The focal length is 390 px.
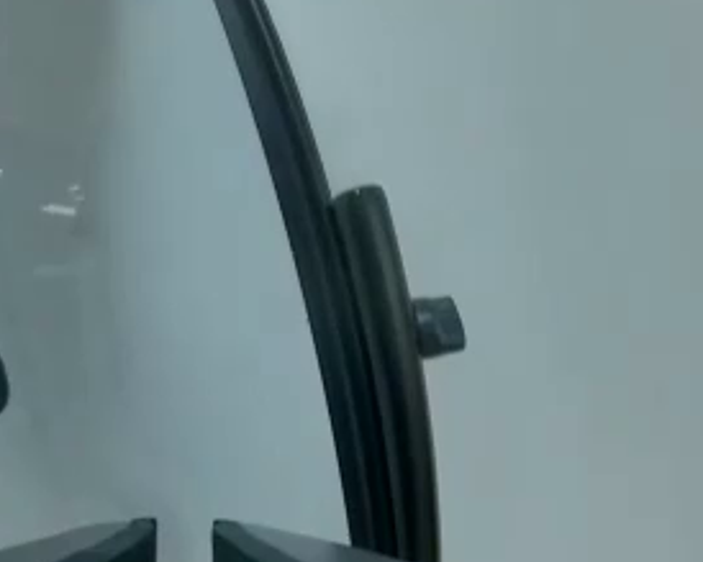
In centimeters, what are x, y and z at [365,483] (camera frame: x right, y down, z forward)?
(1.1, 8.3, 15.5)

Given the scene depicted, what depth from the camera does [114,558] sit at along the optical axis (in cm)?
6.0

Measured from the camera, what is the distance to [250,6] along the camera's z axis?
0.16m

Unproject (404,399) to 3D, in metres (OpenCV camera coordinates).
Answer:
(0.022, 0.045, 0.154)

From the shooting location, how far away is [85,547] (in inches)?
2.36

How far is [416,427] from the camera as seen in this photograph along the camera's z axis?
0.512 ft

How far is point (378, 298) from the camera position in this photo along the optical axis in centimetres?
15.2

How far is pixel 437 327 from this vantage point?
0.16 m

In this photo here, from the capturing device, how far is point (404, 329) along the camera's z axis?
15.4 cm

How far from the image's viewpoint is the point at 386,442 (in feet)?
0.51

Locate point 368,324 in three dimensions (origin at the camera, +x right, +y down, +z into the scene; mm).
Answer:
(7, 16, 152)

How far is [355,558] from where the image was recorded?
82 millimetres
